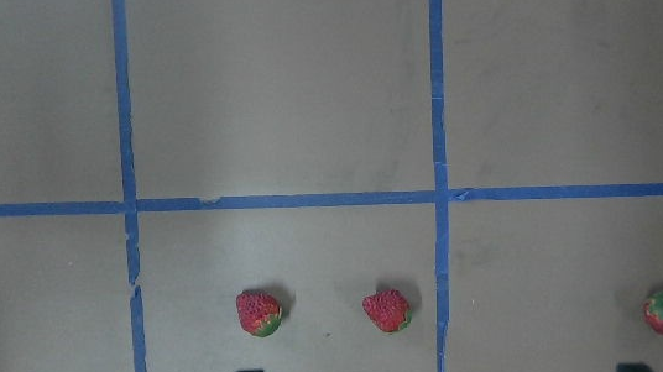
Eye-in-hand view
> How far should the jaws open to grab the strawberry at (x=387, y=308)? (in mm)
30 millimetres
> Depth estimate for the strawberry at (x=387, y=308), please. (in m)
0.429 metres
